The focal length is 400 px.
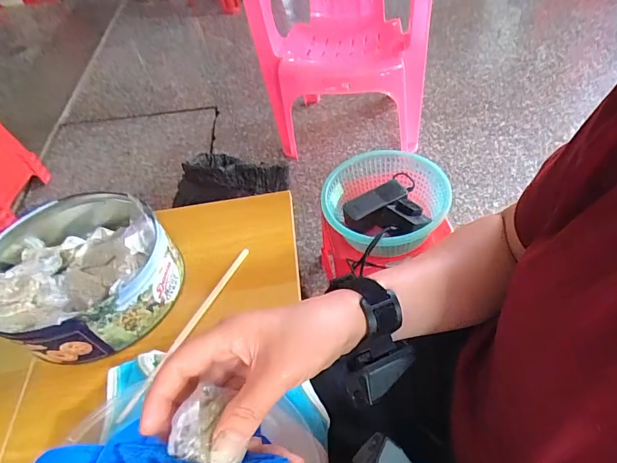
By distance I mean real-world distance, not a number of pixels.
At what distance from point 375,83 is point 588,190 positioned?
0.968 metres

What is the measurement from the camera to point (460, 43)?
65.56 inches

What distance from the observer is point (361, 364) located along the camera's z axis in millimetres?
307

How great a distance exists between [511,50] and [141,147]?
56.53 inches

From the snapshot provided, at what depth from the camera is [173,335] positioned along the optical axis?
470 millimetres

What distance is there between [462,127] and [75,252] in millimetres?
1189

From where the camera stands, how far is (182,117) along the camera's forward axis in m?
1.543

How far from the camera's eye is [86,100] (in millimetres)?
1635

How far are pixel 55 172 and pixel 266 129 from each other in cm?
67.6

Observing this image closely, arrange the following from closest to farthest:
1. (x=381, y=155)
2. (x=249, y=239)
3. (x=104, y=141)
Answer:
(x=249, y=239) → (x=381, y=155) → (x=104, y=141)

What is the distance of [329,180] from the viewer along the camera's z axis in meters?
0.787

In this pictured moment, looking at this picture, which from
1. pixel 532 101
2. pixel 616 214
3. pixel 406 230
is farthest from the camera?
pixel 532 101

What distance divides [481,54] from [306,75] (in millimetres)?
837

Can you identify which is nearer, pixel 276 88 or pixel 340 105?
pixel 276 88

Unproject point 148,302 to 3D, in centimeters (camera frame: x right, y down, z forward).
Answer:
(-16.7, 7.7, 45.1)

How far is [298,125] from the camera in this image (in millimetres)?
1430

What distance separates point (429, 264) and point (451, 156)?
99.4 centimetres

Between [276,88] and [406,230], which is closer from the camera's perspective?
[406,230]

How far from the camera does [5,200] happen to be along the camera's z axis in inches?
53.33

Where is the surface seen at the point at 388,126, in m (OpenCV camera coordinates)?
(0.281, -0.358, 1.394)

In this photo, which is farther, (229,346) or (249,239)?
(249,239)

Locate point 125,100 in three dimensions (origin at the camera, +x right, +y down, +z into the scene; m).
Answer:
(-0.640, -0.461, 1.590)

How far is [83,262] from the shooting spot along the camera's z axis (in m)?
0.470
